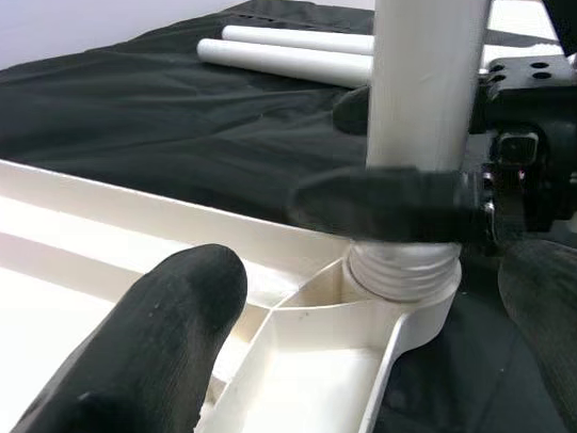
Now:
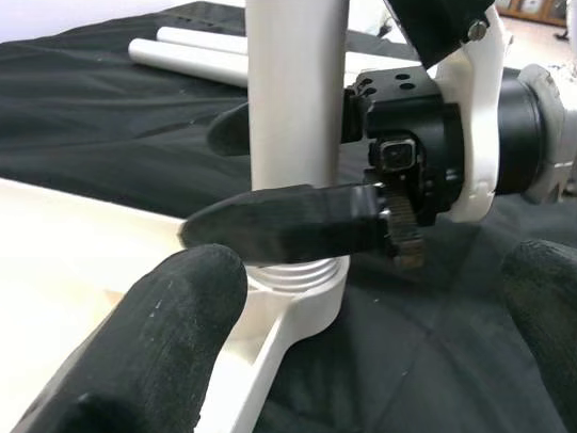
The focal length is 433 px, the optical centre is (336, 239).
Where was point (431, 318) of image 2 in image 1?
hidden
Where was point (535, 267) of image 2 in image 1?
on the gripper
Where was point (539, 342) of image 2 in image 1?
on the gripper
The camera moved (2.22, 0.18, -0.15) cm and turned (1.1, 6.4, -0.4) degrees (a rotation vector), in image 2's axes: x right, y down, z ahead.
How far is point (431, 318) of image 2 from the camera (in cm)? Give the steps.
In image 1: hidden, so can't triangulate
Estimated depth: about 24.4 cm
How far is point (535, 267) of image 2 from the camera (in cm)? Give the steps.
In image 1: it moves with the camera, so can't triangulate
Estimated depth: about 8.6 cm
